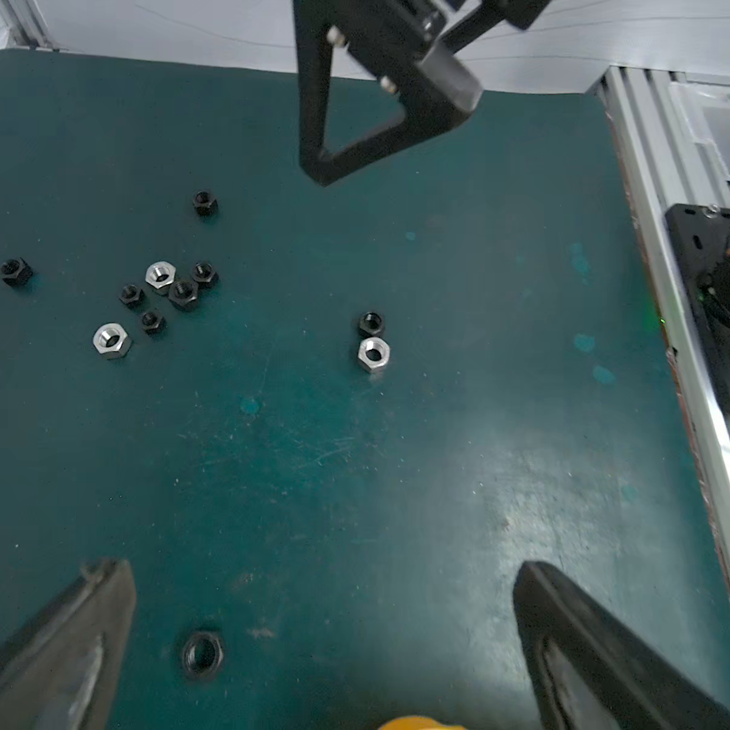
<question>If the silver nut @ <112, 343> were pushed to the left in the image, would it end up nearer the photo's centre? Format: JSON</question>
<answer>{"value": "no"}</answer>
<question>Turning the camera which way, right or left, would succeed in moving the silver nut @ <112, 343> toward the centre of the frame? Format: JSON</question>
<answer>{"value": "left"}</answer>
